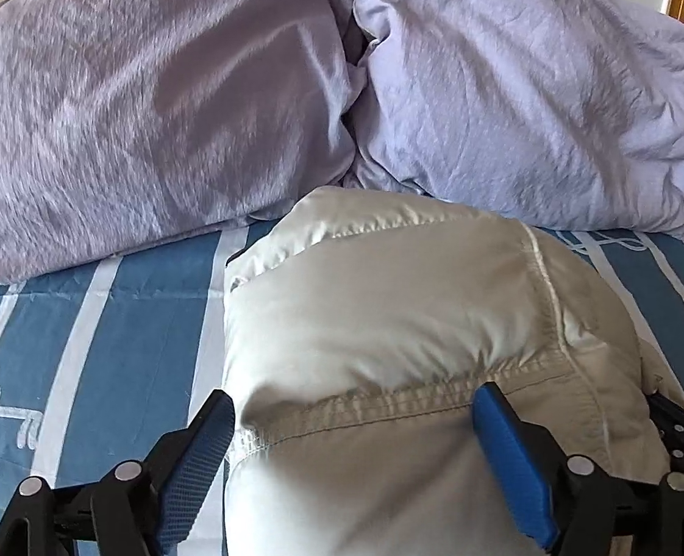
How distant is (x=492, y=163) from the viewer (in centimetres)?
31.7

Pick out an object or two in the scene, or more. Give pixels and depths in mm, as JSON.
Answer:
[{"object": "blue striped bed", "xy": [125, 337], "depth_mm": 266}, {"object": "puffy beige quilted jacket", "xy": [406, 337], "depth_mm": 118}]

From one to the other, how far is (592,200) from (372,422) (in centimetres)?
37.4

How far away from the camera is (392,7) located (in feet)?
0.855

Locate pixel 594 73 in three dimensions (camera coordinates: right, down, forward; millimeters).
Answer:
(238, -200, 260)

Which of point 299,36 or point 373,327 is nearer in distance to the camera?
point 373,327

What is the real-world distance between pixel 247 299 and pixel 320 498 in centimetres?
8.3

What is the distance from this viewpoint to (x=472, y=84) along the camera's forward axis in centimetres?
28.1

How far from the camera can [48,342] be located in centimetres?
25.5

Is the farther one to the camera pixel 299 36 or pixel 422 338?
pixel 299 36

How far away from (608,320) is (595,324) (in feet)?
0.050

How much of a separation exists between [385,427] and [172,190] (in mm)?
275

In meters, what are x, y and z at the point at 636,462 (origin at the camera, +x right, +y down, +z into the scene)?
(0.114, 0.070, 0.099)

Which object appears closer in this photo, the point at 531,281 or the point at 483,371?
the point at 483,371

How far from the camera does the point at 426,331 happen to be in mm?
119

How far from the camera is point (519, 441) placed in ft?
0.258

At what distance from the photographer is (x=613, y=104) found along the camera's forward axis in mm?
287

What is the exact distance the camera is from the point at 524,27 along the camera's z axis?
0.256 meters
